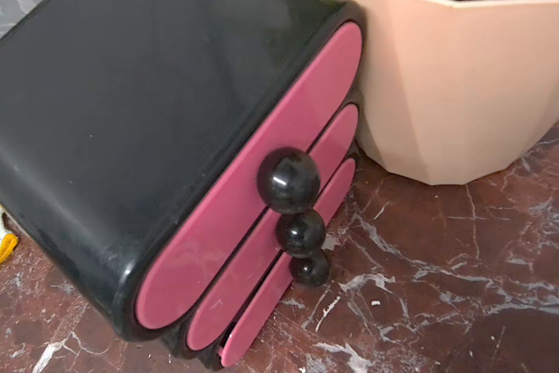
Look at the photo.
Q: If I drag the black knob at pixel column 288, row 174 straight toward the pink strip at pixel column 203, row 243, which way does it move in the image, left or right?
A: Left
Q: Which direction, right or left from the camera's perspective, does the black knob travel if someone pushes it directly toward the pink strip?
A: Left
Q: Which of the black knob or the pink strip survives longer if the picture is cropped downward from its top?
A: The pink strip
